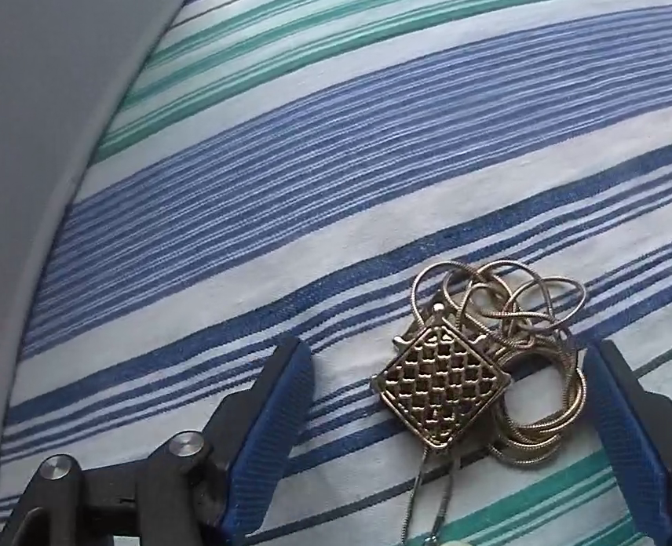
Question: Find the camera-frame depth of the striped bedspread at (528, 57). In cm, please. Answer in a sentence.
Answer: The striped bedspread at (528, 57) has a depth from the camera of 15.0 cm.

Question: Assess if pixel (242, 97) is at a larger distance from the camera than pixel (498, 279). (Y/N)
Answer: Y

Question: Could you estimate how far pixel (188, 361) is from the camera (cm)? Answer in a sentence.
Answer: From where the picture was taken, pixel (188, 361) is about 13.5 cm away.

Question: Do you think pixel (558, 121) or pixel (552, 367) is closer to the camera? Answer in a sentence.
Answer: Measured from the camera, the closer of pixel (558, 121) and pixel (552, 367) is pixel (552, 367).

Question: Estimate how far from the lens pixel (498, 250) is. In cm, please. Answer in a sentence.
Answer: Pixel (498, 250) sits 12.8 cm from the camera.

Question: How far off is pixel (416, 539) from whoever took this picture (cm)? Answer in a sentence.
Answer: The estimated depth of pixel (416, 539) from the camera is 10.6 cm.

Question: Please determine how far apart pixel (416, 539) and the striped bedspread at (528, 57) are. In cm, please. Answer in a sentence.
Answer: Pixel (416, 539) and the striped bedspread at (528, 57) are 15.8 cm apart.

